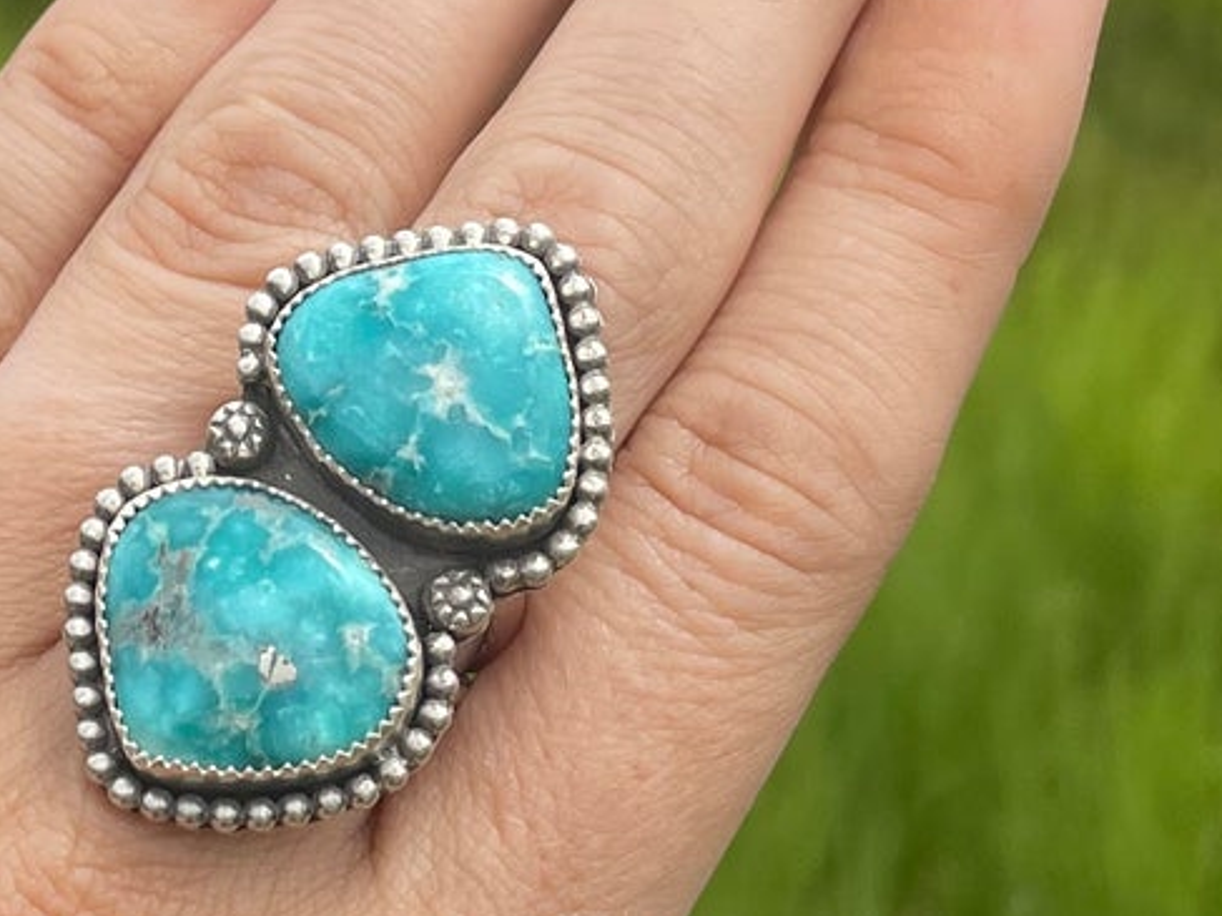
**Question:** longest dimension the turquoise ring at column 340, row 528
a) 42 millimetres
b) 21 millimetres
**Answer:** a)

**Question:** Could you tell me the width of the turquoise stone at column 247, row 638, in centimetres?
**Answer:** 1.8 centimetres

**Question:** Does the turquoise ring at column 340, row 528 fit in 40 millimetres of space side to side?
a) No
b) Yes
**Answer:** b)

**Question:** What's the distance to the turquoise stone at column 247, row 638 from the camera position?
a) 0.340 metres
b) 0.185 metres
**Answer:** b)

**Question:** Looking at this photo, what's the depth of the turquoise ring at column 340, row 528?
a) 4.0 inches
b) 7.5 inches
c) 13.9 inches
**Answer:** b)

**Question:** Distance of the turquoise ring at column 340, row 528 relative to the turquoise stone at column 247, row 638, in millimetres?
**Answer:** 10 millimetres

